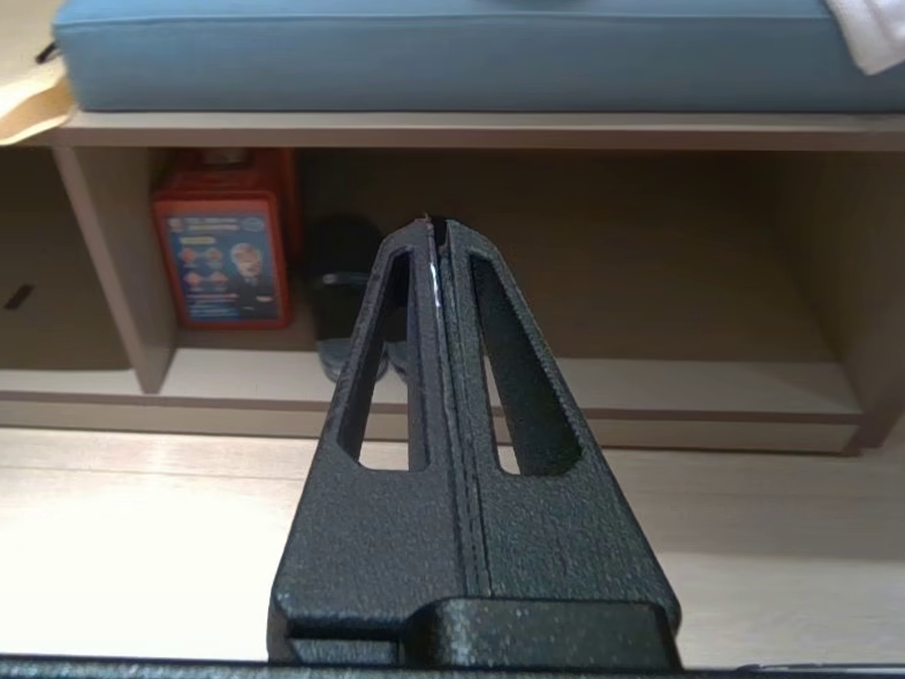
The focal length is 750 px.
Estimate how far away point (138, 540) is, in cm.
80.9
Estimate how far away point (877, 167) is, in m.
0.791
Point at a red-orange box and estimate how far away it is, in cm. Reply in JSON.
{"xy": [217, 208], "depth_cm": 81.3}
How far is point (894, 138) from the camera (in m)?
0.588
